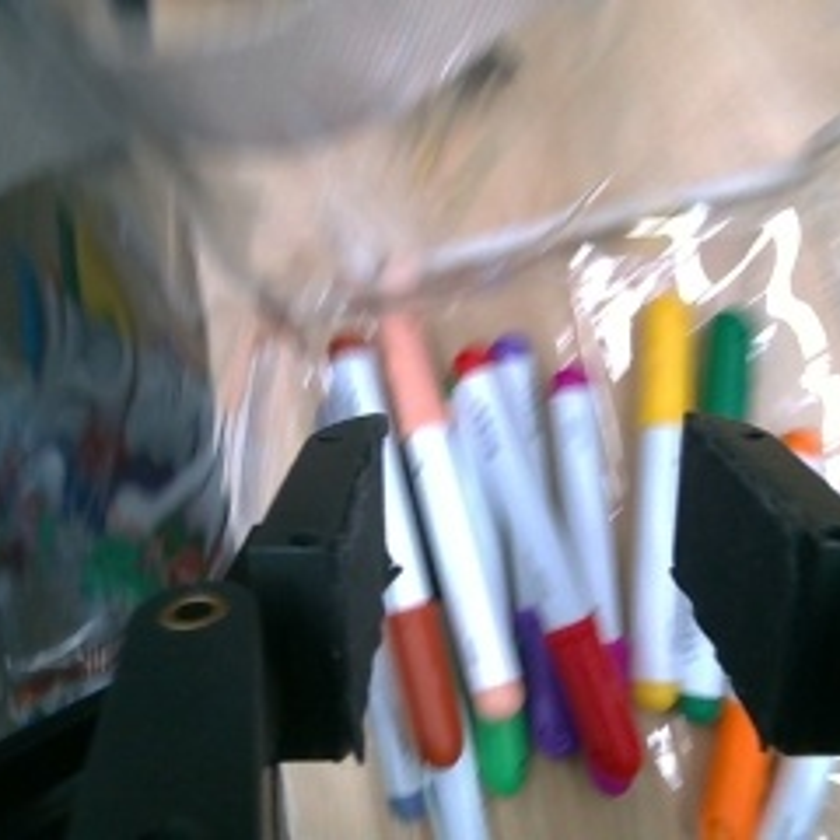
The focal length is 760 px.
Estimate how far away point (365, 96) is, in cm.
12.0
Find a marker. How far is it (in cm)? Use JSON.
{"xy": [488, 656], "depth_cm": 23.5}
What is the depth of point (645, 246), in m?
0.271
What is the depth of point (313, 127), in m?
0.118
